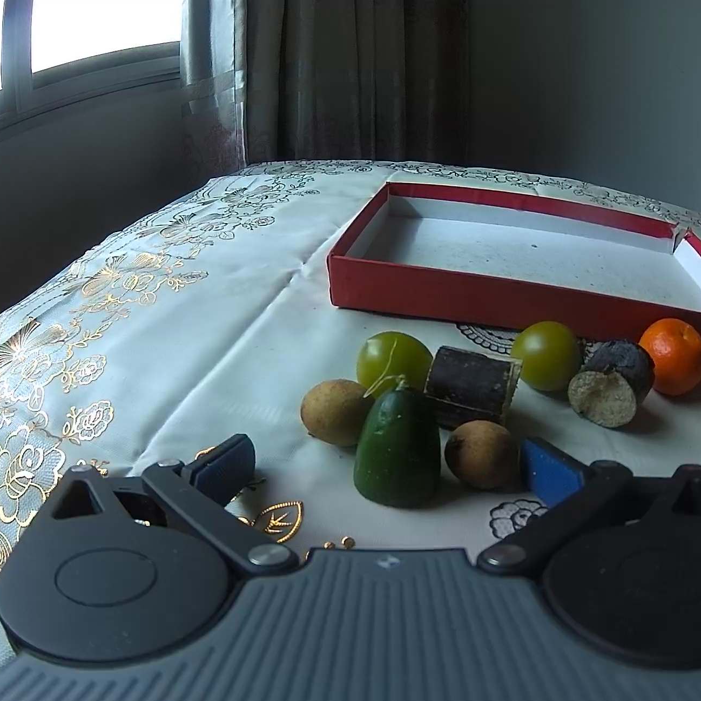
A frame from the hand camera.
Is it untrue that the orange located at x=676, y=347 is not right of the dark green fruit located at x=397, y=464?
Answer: Yes.
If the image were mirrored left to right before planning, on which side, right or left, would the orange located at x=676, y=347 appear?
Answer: Left.
